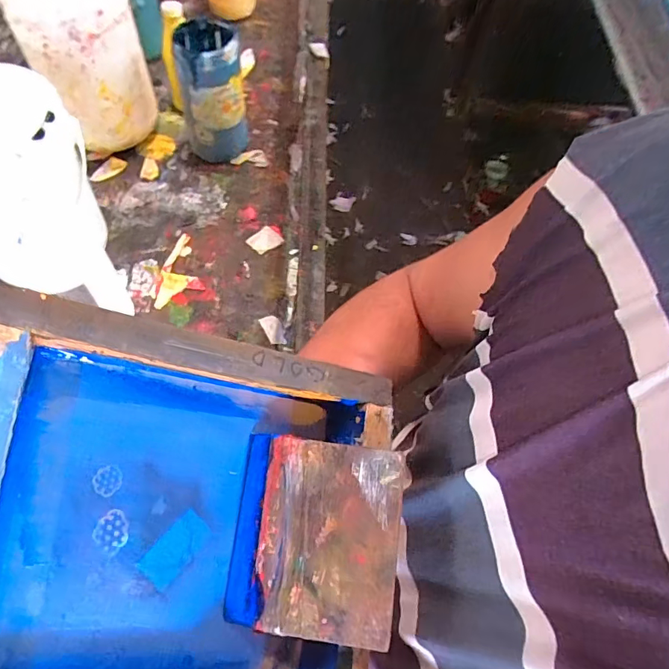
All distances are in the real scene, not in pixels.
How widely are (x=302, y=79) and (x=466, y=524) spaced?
959 millimetres

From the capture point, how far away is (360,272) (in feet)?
6.153

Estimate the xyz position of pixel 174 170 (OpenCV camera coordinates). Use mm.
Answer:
(-261, -260, 775)

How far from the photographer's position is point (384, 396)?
331 mm

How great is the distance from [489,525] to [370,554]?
73 millimetres

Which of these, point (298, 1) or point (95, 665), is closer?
point (95, 665)

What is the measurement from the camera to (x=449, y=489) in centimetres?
30.4

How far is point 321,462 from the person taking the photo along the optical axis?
297 millimetres

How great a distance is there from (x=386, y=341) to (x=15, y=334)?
11.43 inches

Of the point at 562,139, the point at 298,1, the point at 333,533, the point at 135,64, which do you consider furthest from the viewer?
the point at 562,139

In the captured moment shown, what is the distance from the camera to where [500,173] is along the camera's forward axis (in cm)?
206.5

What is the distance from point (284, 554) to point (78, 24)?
2.275 feet

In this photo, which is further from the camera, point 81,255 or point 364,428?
point 81,255

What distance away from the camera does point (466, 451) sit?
11.71 inches

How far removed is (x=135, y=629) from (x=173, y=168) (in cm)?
70.0

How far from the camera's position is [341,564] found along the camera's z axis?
0.278 m

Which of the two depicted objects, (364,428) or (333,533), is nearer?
(333,533)

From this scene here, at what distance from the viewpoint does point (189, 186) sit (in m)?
0.759

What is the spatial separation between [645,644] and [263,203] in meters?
0.686

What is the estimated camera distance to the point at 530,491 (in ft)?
0.839

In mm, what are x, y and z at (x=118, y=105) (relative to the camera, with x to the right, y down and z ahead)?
(-326, -337, 723)

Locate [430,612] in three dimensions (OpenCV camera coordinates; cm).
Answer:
(6.4, 19.0, 30.8)

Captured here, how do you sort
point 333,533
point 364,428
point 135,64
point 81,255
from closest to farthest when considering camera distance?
point 333,533
point 364,428
point 81,255
point 135,64
